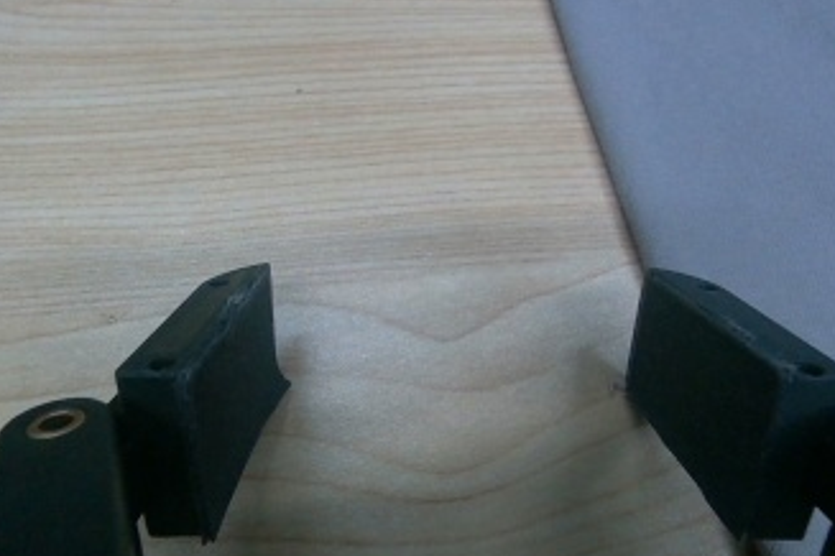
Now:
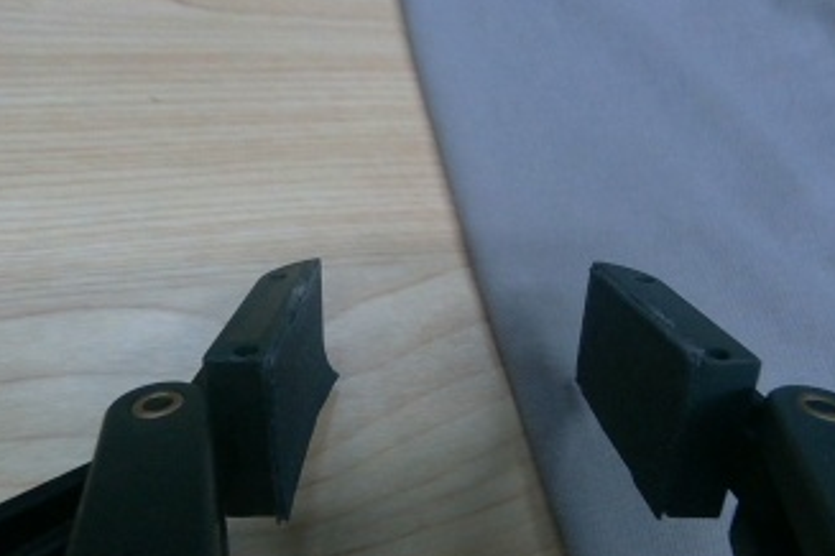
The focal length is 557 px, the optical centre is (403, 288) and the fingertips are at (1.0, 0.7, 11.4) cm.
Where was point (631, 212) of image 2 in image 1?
[819, 203]
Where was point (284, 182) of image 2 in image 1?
[435, 173]
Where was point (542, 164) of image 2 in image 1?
[711, 151]
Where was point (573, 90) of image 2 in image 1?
[743, 68]
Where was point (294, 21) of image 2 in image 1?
[434, 4]
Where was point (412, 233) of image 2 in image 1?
[571, 227]
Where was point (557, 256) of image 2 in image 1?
[736, 251]
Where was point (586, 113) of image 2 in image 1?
[759, 93]
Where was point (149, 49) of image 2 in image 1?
[291, 40]
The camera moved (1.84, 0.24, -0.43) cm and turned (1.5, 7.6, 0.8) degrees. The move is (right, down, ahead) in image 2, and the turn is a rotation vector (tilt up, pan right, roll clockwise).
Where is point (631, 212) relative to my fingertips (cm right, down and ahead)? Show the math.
In image 1: (819, 203)
Lens distortion: small
Corrected for the turn = (819, 203) rotated by (-1.5, -7.6, -0.8) degrees = (712, 219)
Shift in x = 712 - 631 = 81 px
Pixels from centre = 712 - 403 = 309 px
Depth = (focal length * move right - pixels from centre * move ahead) / shift = (557 * 1.84 - 309 * (-0.43)) / 81 = (1024.88 - (-132.87)) / 81 = 1157.75 / 81 = 14.3 cm
Right of the camera = (x - centre x) * depth / focal length = (631 - 403) * 14.3 / 557 = 5.9 cm
Down from the camera = (y - centre y) * depth / focal length = (212 - 288) * 14.3 / 557 = -2.0 cm
From the fingertips = (right, down, depth) - fingertips = (5.9, -2.0, 14.3) - (1.0, 0.7, 11.4) = (4.9, -2.7, 2.9) cm
If I closed now, would that point be between the fingertips? no
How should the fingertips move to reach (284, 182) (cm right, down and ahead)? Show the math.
In image 1: (435, 173)
Lens distortion: small
Corrected for the turn = (435, 173) rotated by (-1.5, -7.6, -0.8) degrees = (360, 188)
Shift in x = 360 - 284 = 76 px
Pixels from centre = 360 - 403 = -43 px
Depth = (focal length * move right - pixels from centre * move ahead) / shift = (557 * 1.84 - (-43) * (-0.43)) / 76 = (1024.88 - 18.49) / 76 = 1006.39 / 76 = 13.2 cm
Right of the camera = (x - centre x) * depth / focal length = (284 - 403) * 13.2 / 557 = -2.8 cm
Down from the camera = (y - centre y) * depth / focal length = (182 - 288) * 13.2 / 557 = -2.5 cm
From the fingertips = (right, down, depth) - fingertips = (-2.8, -2.5, 13.2) - (1.0, 0.7, 11.4) = (-3.8, -3.2, 1.8) cm
If I closed now, would that point be between the fingertips? no
